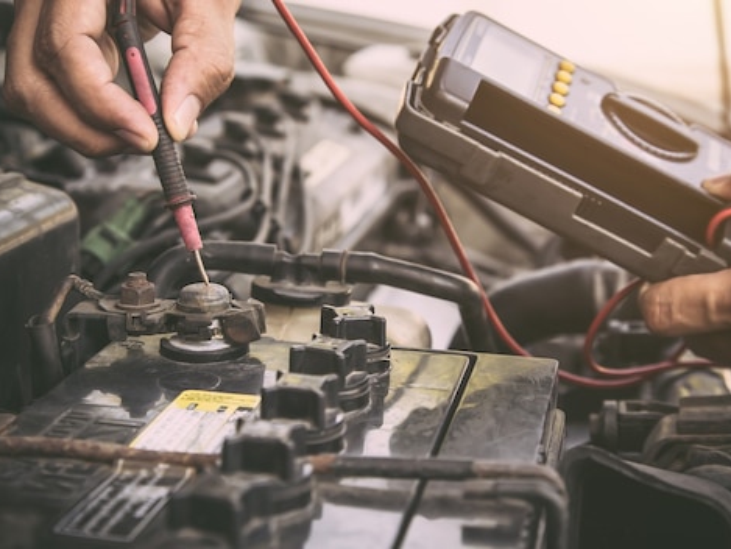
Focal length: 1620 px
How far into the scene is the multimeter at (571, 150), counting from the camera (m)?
The camera is 0.844 m from the multimeter at (571, 150).
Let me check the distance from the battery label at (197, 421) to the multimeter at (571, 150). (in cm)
About 27.7 cm, straight-line.
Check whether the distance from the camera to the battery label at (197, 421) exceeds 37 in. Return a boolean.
False
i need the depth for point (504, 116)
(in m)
Looks like 0.839 m.
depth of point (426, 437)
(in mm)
666 mm or so.
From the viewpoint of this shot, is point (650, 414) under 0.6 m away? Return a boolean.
False
